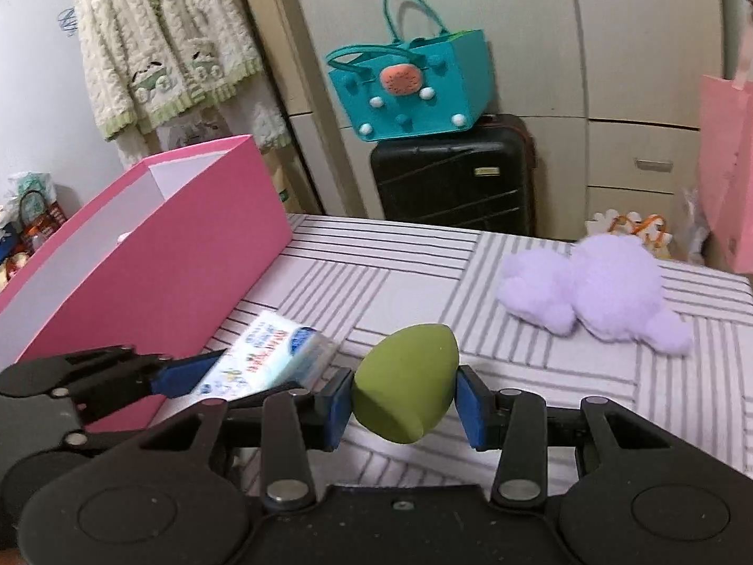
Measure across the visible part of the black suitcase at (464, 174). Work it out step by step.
Physical span: about 35.3 cm
Edge pixels: (372, 173), (532, 175)
Span in the image = sqrt((532 - 372)^2 + (175 - 173)^2) = 160 px
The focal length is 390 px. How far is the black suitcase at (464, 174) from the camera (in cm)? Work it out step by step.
Depth = focal length * physical span / span in the image = 390 * 35.3 / 160 = 86.0 cm
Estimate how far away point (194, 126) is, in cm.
142.0
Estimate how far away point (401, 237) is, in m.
0.324
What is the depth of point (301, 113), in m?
1.238
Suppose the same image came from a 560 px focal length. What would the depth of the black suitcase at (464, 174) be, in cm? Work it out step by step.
Depth = focal length * physical span / span in the image = 560 * 35.3 / 160 = 123.5 cm
